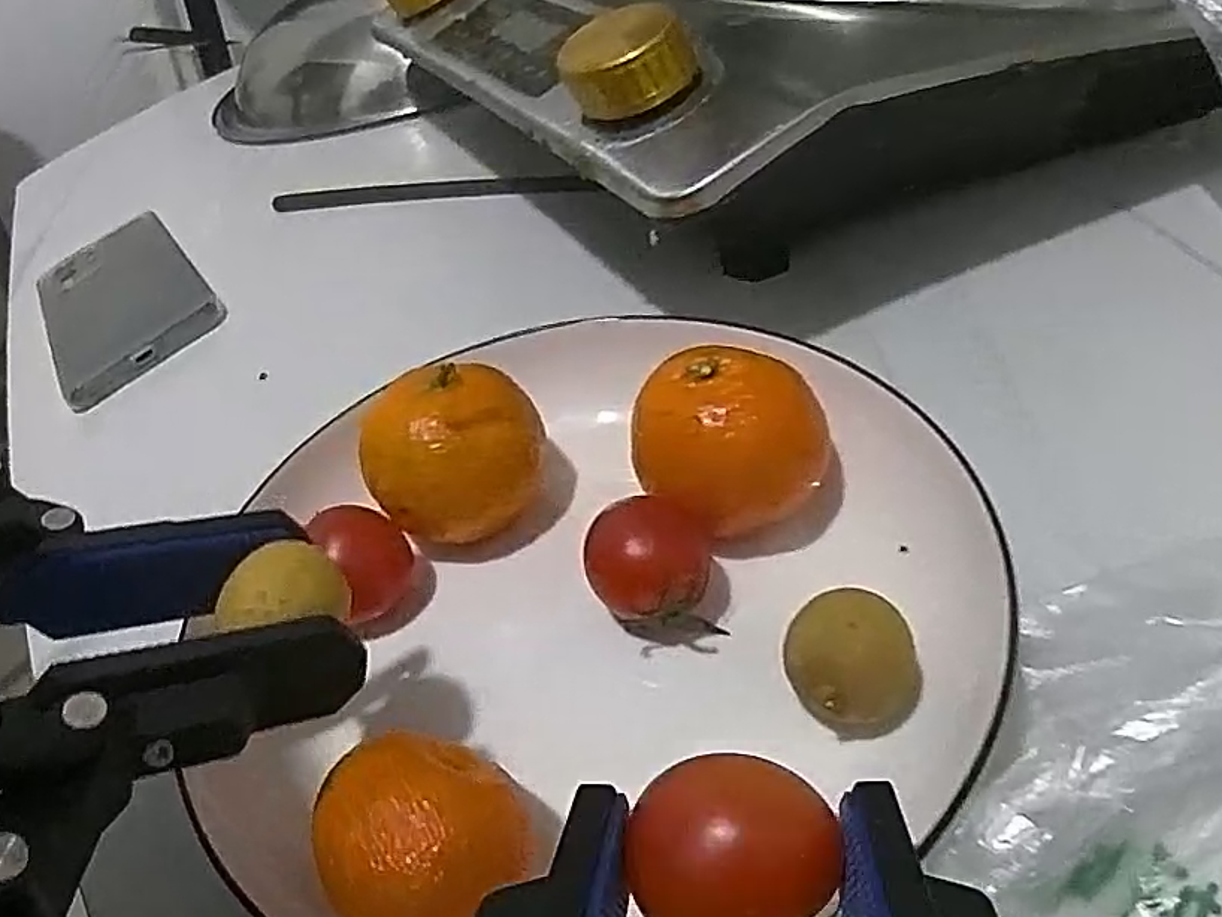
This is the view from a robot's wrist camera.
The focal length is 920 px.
is the yellow-green fruit thinner than 0.57 inches across
(Y/N) Answer: N.
